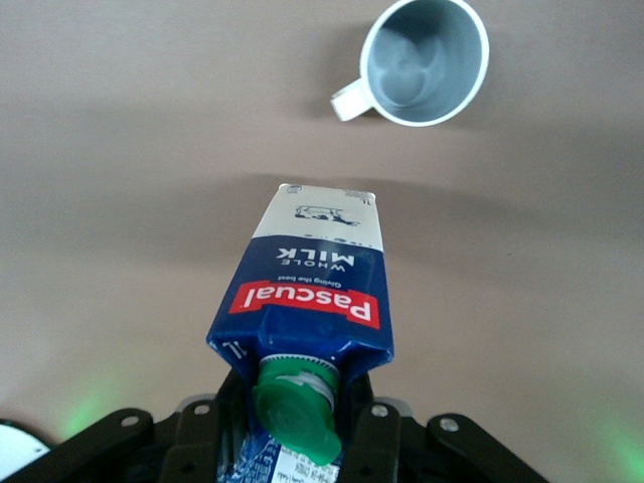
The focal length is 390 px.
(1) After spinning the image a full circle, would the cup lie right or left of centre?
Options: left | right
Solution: right
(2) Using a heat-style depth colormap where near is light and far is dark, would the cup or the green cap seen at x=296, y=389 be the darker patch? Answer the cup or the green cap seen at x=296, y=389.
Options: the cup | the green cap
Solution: the cup
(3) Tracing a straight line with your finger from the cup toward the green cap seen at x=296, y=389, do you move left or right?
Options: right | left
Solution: left
